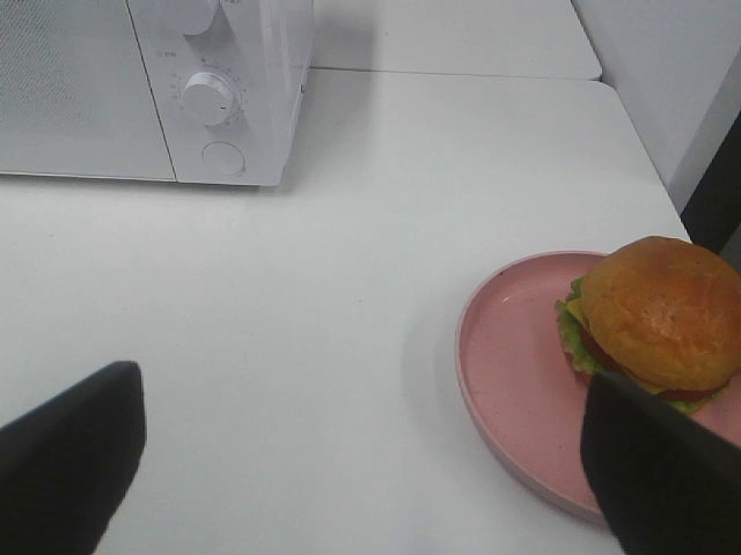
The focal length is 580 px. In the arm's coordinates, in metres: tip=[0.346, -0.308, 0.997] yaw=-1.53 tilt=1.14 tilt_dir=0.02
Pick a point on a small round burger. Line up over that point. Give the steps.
Small round burger: at (661, 312)
Spot straight below the gripper: below the image
Offset right in the image: about 0.164 m
Offset up in the image: about 0.131 m
Image right, in the arm's axes = (cos(yaw), sin(yaw)) = (cos(-1.53), sin(-1.53)) = (0.041, -0.999)
Image up, in the arm's axes = (-sin(yaw), cos(yaw)) = (0.999, 0.041)
Move = offset right * image right + offset up * image up = 0.164 * (0.041, -0.999) + 0.131 * (0.999, 0.041) = (0.138, -0.158) m
Target = tip + move = (0.346, -0.308) + (0.138, -0.158) = (0.484, -0.466) m
Distance to move = sqrt(0.138^2 + (-0.158)^2) = 0.210 m
Already lined up (within 0.02 m)? 0.210 >= 0.02, so no
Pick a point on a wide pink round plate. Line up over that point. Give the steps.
Wide pink round plate: at (508, 346)
Spot straight below the gripper: below the image
Offset right in the image: about 0.111 m
Offset up in the image: about 0.173 m
Image right, in the arm's axes = (cos(yaw), sin(yaw)) = (cos(-1.53), sin(-1.53)) = (0.041, -0.999)
Image up, in the arm's axes = (-sin(yaw), cos(yaw)) = (0.999, 0.041)
Move = offset right * image right + offset up * image up = 0.111 * (0.041, -0.999) + 0.173 * (0.999, 0.041) = (0.177, -0.104) m
Target = tip + move = (0.346, -0.308) + (0.177, -0.104) = (0.523, -0.412) m
Distance to move = sqrt(0.177^2 + (-0.104)^2) = 0.205 m
Already lined up (within 0.02 m)? 0.205 >= 0.02, so no
